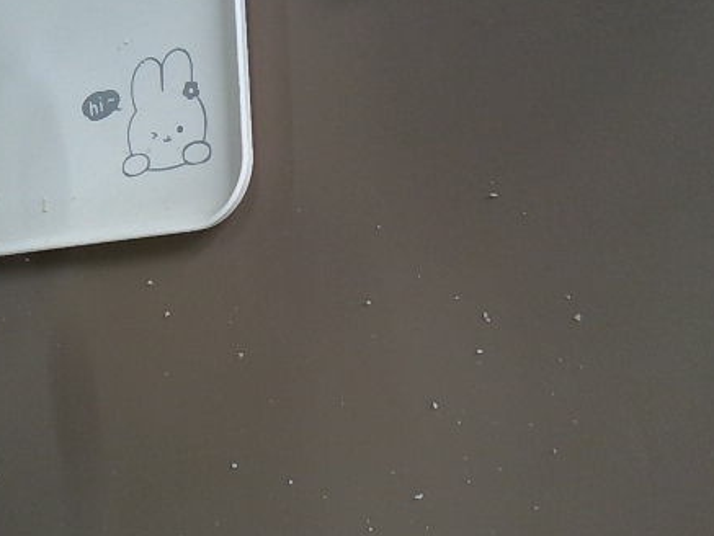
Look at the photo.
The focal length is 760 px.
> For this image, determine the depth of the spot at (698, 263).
From where the picture was taken, the spot at (698, 263) is about 28.7 centimetres away.
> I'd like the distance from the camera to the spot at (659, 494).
Seen from the camera, the spot at (659, 494) lies at a depth of 29.0 centimetres.
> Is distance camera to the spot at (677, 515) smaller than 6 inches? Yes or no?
No
